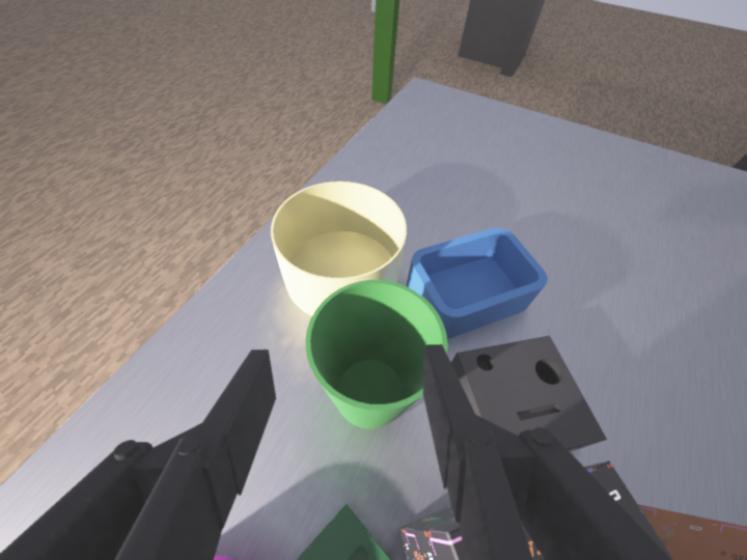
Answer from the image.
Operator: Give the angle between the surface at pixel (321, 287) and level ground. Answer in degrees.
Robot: 90
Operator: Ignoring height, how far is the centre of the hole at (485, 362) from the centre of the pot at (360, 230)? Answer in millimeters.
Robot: 166
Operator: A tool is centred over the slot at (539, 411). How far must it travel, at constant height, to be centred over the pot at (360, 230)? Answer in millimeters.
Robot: 215
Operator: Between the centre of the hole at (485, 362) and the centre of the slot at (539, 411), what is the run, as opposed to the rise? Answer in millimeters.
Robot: 50
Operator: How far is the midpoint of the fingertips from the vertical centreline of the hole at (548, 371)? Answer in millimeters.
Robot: 163
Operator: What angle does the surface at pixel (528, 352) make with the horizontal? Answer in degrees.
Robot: 0
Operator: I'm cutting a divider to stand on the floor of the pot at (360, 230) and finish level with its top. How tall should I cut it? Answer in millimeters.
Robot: 69
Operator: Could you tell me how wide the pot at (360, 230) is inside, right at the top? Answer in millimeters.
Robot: 117
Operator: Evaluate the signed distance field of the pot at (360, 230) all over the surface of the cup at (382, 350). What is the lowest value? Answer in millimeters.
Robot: 30
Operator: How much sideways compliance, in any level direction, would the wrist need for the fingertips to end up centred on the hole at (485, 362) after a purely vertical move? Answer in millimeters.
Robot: 120
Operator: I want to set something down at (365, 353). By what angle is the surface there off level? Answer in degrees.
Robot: 83
